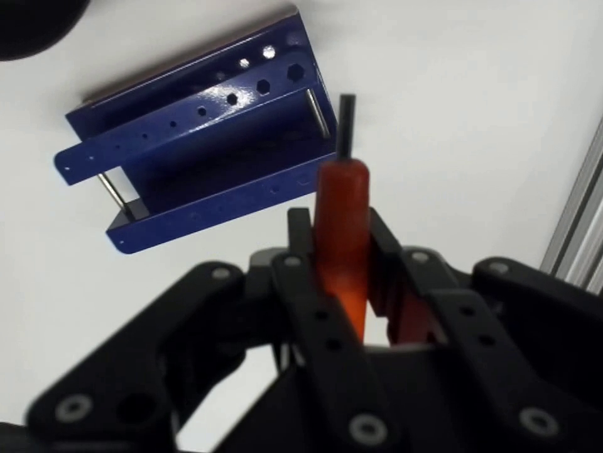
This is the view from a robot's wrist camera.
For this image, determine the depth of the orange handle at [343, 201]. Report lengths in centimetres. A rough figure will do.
about 14 cm
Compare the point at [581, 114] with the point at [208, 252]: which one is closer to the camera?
the point at [581, 114]
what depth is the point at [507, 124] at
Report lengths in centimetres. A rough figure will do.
about 38 cm
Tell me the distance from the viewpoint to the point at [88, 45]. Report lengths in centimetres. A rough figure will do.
about 37 cm
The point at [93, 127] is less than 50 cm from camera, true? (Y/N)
Y
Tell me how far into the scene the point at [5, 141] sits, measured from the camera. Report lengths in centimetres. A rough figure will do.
about 40 cm
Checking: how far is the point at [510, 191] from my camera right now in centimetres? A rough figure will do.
about 41 cm
